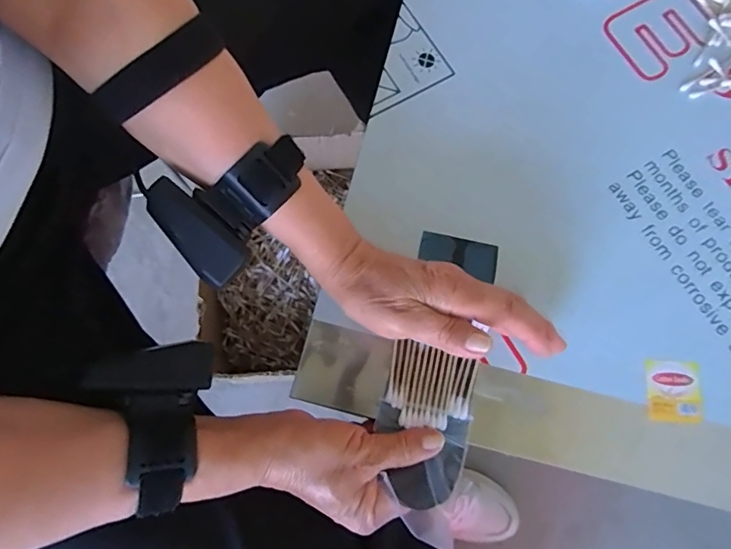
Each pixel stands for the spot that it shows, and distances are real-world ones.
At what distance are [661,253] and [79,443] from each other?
0.41m

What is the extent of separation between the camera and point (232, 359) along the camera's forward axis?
762mm

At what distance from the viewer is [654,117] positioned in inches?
16.10

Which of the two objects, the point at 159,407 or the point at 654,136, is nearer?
the point at 159,407

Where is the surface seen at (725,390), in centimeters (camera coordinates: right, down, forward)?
(26.1, 8.4, 35.6)

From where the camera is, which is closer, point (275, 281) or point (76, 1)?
point (76, 1)

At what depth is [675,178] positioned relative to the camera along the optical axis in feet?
1.30

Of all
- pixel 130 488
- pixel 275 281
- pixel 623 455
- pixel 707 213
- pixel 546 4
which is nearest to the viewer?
pixel 130 488

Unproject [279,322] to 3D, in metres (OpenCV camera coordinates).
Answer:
(-0.129, 0.072, 0.755)

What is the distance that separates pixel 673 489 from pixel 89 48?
1.469 feet

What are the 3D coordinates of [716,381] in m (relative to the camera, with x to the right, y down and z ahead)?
(0.255, 0.078, 0.358)

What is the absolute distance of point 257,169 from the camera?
292 mm

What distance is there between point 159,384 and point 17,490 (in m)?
0.08

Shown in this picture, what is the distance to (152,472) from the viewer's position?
0.27 m

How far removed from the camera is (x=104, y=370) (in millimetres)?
298

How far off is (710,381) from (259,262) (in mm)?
573

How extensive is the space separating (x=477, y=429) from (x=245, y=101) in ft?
0.87

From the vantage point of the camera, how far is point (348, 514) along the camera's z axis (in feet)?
1.01

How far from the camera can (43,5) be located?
0.24 metres

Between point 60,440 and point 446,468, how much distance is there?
22.6cm

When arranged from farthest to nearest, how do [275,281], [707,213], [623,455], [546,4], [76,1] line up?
[275,281] → [546,4] → [707,213] → [623,455] → [76,1]

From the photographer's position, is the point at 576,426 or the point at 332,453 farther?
the point at 576,426

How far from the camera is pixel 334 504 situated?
1.001 feet
